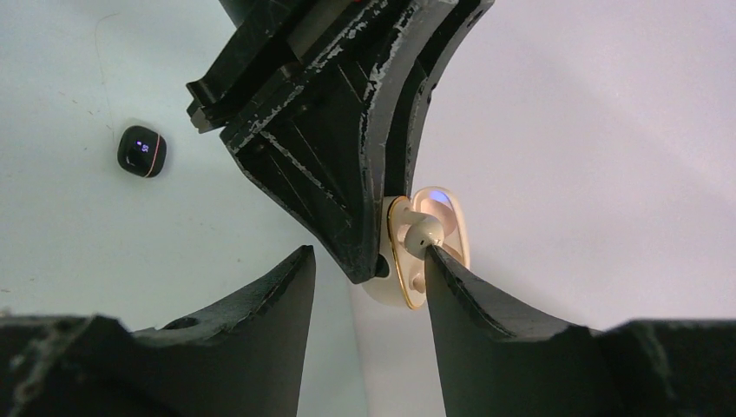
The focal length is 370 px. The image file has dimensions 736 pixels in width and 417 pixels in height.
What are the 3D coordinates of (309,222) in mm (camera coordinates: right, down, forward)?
(-27, 6, 164)

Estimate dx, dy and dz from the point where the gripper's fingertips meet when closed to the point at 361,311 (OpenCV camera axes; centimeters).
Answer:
(-1.8, 17.5, 55.8)

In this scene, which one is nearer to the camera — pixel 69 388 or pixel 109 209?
pixel 69 388

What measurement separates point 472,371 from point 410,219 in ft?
0.279

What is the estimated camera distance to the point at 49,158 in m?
0.336

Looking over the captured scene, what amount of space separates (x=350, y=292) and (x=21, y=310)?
0.487 meters

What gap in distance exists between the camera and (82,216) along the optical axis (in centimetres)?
35.0

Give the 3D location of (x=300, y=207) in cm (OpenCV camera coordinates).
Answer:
(-3.1, -0.1, 16.2)

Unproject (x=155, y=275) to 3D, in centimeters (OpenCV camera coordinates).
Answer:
(-23.2, 7.1, 40.0)

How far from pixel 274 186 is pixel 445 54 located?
0.284ft

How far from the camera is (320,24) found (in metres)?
0.111

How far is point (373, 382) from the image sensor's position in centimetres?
69.4

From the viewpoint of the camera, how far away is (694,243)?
48.1cm

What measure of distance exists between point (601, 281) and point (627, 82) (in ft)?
0.921

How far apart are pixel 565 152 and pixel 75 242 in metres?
0.612

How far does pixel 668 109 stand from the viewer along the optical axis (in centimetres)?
48.8

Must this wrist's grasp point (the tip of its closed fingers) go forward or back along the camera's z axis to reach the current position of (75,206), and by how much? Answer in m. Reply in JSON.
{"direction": "forward", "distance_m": 0.197}

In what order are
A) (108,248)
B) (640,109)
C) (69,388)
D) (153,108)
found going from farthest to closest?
(640,109) > (153,108) > (108,248) > (69,388)

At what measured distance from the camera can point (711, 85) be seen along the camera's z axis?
1.525 feet

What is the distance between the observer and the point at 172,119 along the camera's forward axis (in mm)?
452

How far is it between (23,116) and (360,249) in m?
0.357

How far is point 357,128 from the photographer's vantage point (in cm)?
12.8

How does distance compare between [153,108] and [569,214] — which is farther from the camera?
[569,214]

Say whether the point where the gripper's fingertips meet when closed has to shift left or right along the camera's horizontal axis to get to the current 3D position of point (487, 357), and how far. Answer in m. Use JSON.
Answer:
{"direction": "right", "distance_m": 0.022}

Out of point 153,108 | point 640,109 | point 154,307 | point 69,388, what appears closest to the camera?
point 69,388

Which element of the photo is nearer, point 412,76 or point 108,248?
point 412,76

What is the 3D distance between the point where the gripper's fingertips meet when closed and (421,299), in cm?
4.1
